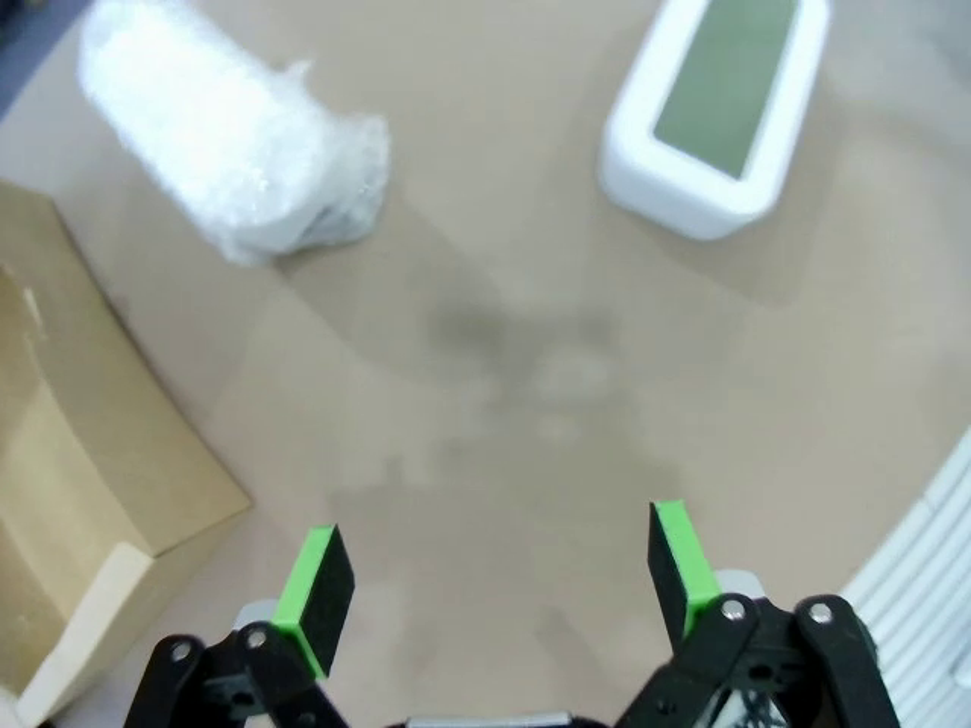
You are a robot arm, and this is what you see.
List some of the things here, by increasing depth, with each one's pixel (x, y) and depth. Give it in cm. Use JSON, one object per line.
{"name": "bubble wrapped package", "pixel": [260, 167], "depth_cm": 16.1}
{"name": "cardboard box", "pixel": [88, 513], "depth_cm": 25.0}
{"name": "white ridged plastic object", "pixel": [914, 595], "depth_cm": 35.3}

